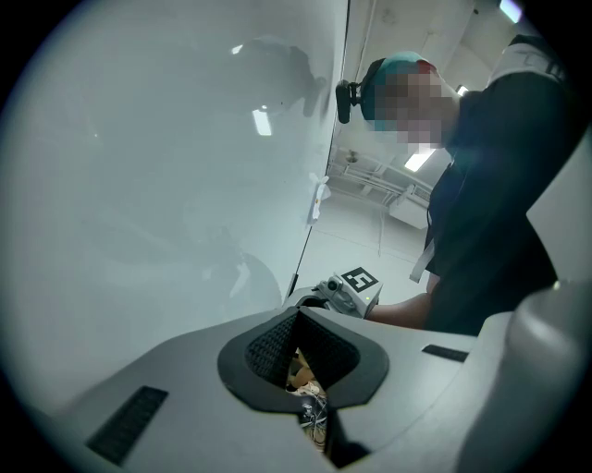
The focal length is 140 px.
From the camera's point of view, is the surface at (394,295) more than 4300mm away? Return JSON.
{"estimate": false}
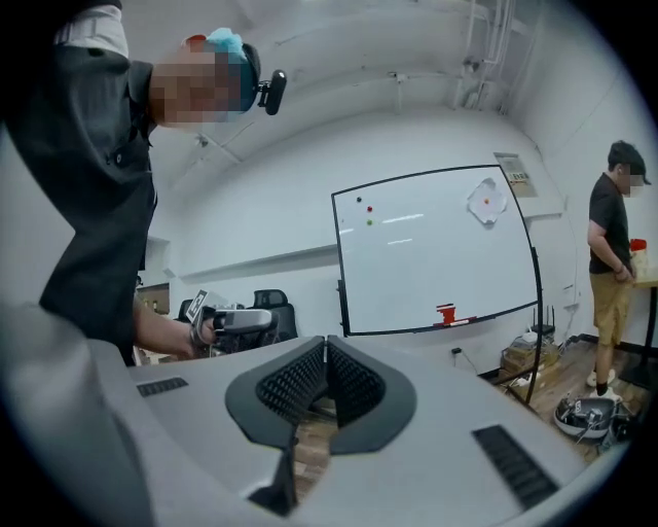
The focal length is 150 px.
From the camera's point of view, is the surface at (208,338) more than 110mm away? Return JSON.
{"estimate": true}
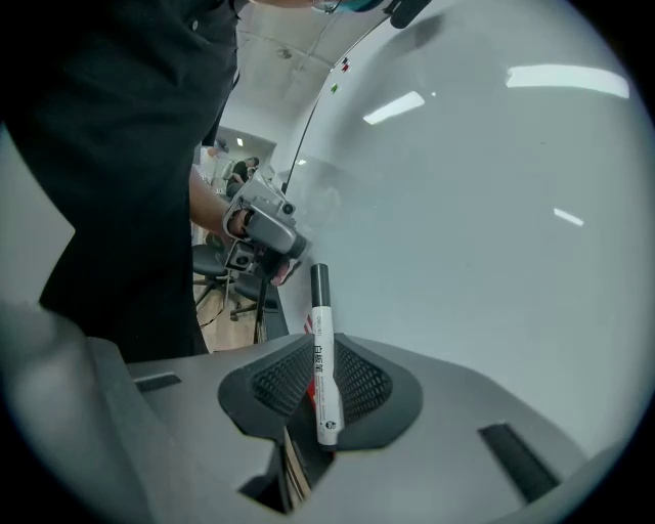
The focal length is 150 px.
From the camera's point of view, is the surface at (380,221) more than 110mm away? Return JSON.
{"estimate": true}
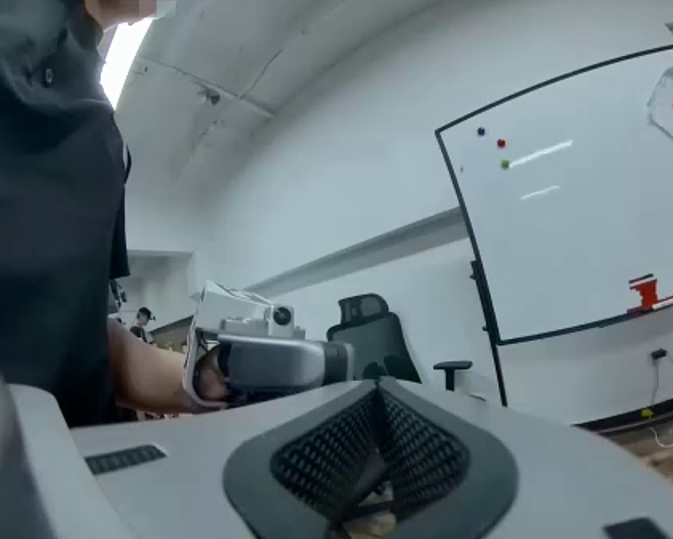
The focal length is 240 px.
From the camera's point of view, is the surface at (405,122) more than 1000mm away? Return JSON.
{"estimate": true}
